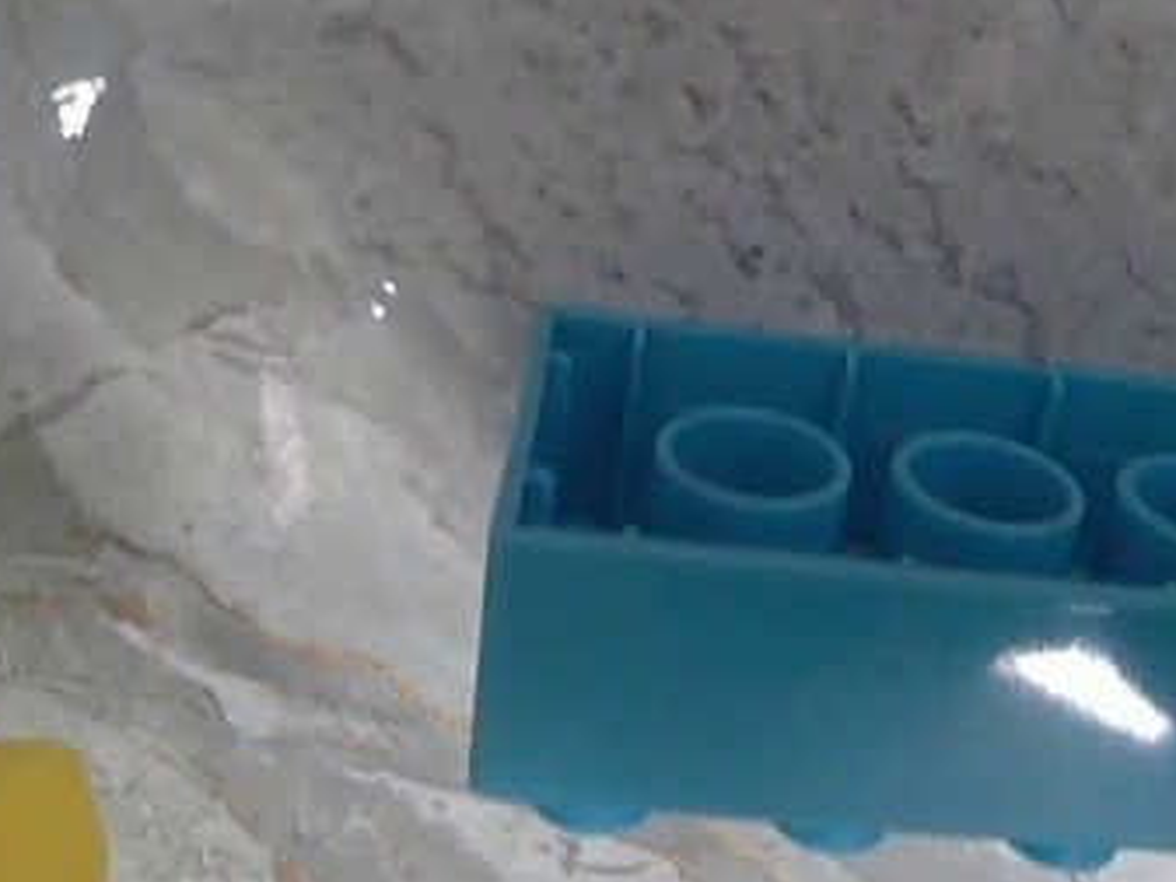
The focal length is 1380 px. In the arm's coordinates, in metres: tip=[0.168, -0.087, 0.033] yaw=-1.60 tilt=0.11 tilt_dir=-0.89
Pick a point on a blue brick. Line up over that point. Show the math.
Blue brick: pixel (999, 656)
Spot straight below the gripper: (747, 613)
Gap right in the image ~ 0.012 m
Gap up in the image ~ 0.018 m (measured parallel to the ground, though from here the point appears below the landing spot)
Image right, in the arm's axes = (cos(yaw), sin(yaw)) = (cos(-1.60), sin(-1.60)) = (-0.029, -1.000)
Image up, in the arm's axes = (-sin(yaw), cos(yaw)) = (1.000, -0.029)
Move = gap right * image right + gap up * image up = 0.012 * (-0.029, -1.000) + 0.018 * (1.000, -0.029) = (0.018, -0.013) m
New position = tip + move = (0.168, -0.087) + (0.018, -0.013) = (0.186, -0.100) m
Length of the move = sqrt(0.018**2 + (-0.013)**2) = 0.022 m
Lined up already (within 0.02 m)? 0.022 >= 0.02, so no
